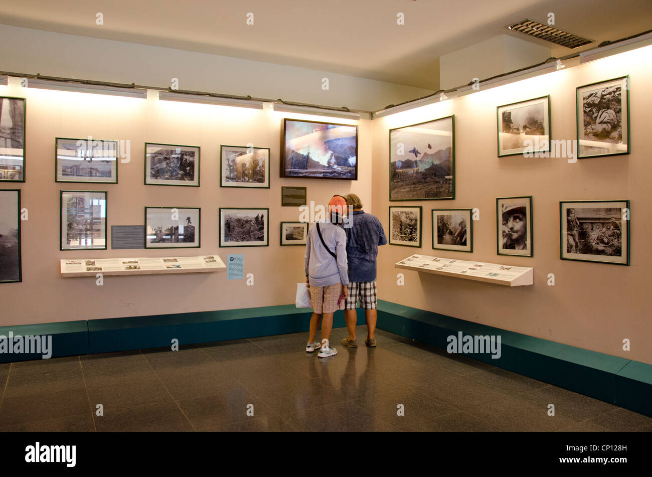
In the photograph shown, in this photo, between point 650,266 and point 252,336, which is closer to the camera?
point 650,266

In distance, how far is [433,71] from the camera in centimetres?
896

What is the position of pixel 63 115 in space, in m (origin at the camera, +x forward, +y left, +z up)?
(6.92, 3.75, 1.76)

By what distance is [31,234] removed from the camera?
6781 millimetres

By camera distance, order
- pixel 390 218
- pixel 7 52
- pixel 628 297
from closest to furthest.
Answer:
pixel 628 297, pixel 7 52, pixel 390 218

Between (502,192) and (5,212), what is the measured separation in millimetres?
6866

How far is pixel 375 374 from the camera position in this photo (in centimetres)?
596

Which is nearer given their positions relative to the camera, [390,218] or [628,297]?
[628,297]

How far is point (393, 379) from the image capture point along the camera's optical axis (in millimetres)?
5777

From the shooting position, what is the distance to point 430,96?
7699 mm

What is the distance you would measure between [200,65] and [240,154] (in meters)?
1.56

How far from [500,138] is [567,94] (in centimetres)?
106

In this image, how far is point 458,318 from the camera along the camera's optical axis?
24.8 feet

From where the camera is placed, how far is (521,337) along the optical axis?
20.9 ft

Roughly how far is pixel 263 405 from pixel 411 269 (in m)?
3.53

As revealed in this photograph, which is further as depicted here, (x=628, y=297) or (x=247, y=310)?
(x=247, y=310)

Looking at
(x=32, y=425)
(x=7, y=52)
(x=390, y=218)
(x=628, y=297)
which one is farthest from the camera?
(x=390, y=218)

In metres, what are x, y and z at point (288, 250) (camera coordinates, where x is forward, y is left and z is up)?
(8.62, 0.67, -0.21)

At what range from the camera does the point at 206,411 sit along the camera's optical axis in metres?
4.77

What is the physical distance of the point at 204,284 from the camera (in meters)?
7.95

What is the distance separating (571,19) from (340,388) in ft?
18.6

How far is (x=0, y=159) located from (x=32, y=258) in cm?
141

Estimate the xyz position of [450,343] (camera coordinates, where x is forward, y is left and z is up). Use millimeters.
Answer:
(6934, -1775, -1499)
